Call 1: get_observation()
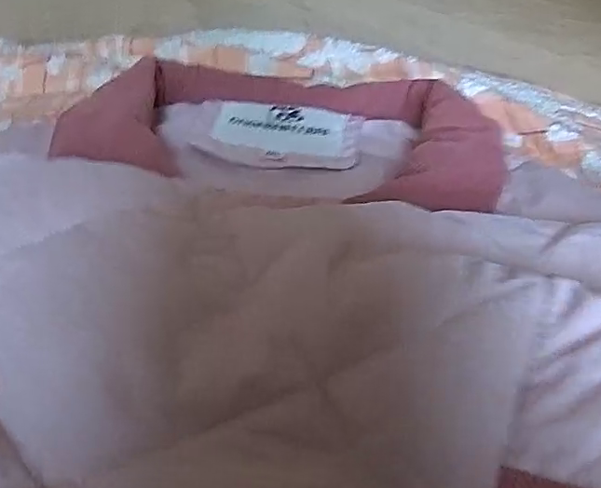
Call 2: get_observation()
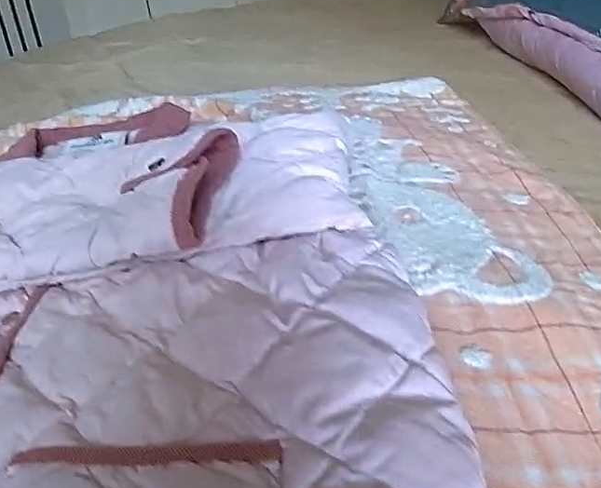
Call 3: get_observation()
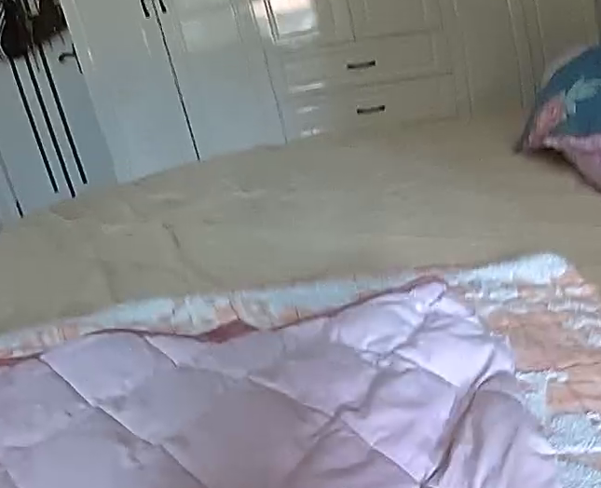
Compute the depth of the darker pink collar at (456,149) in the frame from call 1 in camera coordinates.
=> 272 mm.
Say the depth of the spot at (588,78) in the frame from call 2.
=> 718 mm.
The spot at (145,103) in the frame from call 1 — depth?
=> 293 mm.
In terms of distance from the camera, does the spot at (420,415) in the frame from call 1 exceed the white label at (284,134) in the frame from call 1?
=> Nope.
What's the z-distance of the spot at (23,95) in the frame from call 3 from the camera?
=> 2959 mm.
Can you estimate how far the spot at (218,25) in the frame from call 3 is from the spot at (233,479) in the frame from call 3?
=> 2410 mm.
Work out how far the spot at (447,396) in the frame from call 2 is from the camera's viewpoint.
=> 266 mm.
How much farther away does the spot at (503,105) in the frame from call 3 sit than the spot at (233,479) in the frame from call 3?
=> 2249 mm.
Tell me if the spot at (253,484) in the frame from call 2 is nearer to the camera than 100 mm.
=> Nope.
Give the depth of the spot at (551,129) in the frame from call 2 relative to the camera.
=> 674 mm.
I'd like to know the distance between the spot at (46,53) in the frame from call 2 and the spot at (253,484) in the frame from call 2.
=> 1594 mm.
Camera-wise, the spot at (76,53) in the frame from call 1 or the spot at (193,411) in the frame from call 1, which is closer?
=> The spot at (193,411) in the frame from call 1.
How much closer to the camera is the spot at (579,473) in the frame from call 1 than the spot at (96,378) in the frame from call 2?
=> 200 mm.
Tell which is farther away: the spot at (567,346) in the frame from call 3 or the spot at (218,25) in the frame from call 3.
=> The spot at (218,25) in the frame from call 3.
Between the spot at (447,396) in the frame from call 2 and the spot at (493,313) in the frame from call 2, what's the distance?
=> 110 mm.
